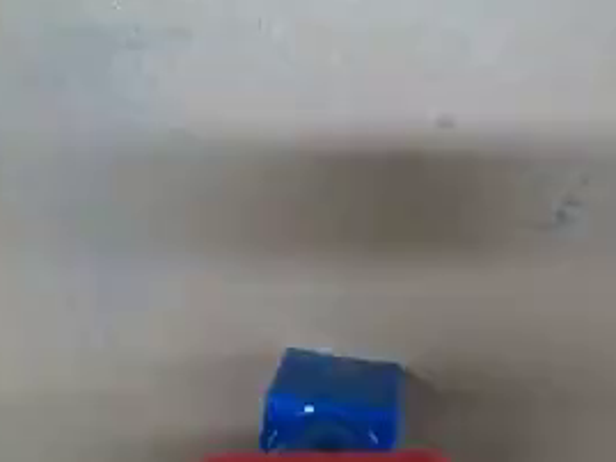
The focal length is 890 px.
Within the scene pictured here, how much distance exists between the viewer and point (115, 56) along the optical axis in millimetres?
224

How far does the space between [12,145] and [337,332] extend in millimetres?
94

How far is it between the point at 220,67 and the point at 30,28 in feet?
0.155

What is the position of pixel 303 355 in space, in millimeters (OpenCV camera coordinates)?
(-1, 32, 229)

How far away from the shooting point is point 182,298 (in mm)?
231

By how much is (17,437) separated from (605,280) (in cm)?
16.1

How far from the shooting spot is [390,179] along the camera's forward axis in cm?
22.2

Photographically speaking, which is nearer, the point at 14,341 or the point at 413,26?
the point at 413,26

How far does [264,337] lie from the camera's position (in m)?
0.231

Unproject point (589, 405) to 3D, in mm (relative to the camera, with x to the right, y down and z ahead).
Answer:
(74, 46, 226)

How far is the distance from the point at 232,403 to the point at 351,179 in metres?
0.067

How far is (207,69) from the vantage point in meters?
0.222

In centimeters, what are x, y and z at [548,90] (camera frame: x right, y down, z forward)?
(5.9, -3.4, 21.6)

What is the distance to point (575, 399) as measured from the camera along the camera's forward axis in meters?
0.226

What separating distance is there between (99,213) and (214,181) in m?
0.031

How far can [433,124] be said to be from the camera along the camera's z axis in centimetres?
21.9

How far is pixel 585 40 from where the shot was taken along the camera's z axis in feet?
0.699

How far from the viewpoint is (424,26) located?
8.51 inches

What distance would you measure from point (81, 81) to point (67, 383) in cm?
7.8
